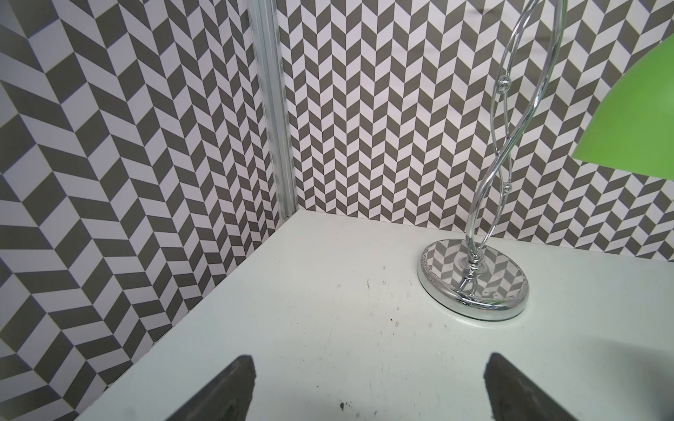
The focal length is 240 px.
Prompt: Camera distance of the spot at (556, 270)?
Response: 37.0 centimetres, roughly.

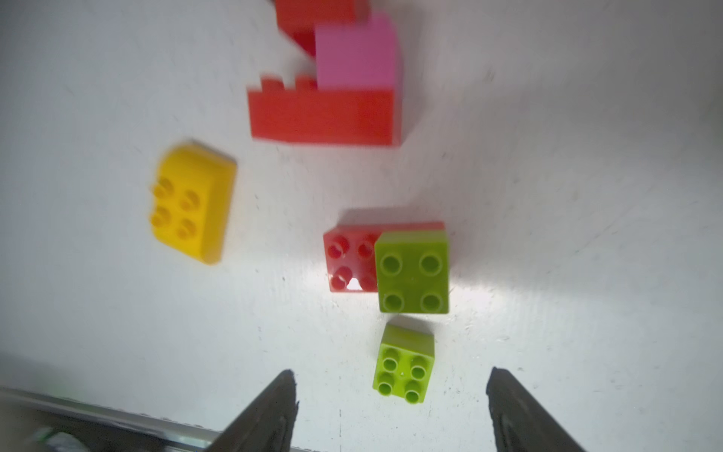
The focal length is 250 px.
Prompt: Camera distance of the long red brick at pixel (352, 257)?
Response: 13.0 centimetres, roughly.

